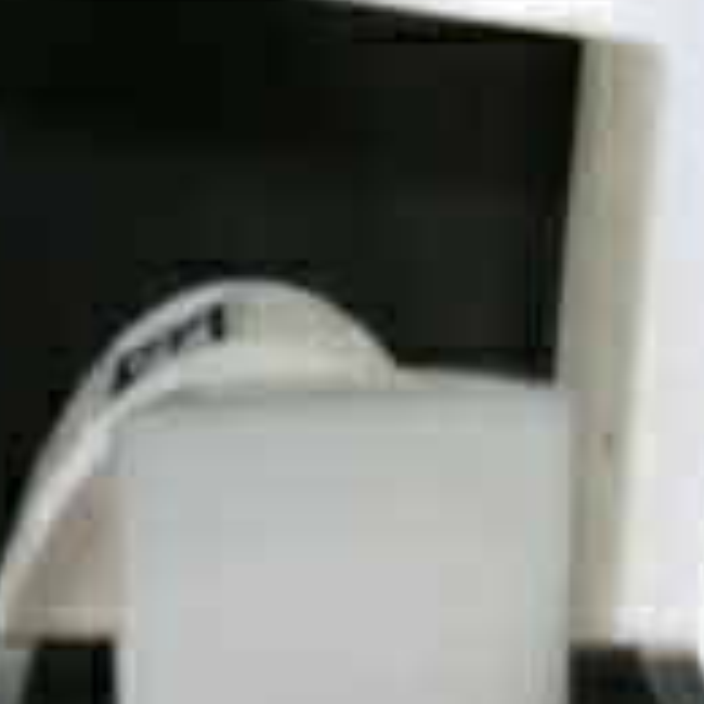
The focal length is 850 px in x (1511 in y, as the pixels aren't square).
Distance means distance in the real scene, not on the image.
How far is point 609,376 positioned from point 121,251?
8.8 cm

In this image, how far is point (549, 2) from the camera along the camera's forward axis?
5.32 inches

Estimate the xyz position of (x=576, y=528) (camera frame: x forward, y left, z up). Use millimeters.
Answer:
(159, -40, -17)

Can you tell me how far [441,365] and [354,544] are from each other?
0.093m

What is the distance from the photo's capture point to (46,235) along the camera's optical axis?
15.5 cm

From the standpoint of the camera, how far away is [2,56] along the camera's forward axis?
0.150 m

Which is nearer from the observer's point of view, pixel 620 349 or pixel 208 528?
pixel 208 528

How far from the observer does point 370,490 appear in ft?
0.262

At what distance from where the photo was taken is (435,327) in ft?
0.556

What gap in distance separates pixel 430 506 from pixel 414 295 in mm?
89

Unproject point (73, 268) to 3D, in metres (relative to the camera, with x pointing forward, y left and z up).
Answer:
(0.156, 0.052, 0.009)

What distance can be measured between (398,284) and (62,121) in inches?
2.60

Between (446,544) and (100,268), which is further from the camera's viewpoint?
(100,268)

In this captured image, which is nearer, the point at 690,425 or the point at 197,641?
the point at 197,641

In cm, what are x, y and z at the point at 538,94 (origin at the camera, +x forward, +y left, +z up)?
(16.7, -3.6, 2.8)

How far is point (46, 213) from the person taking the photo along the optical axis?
6.08 inches

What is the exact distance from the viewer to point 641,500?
14.8 centimetres

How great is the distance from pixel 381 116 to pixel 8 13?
70mm

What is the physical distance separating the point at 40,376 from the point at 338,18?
6.8 centimetres

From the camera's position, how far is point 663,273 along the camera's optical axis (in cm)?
14.4

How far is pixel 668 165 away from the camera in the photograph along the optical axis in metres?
0.142
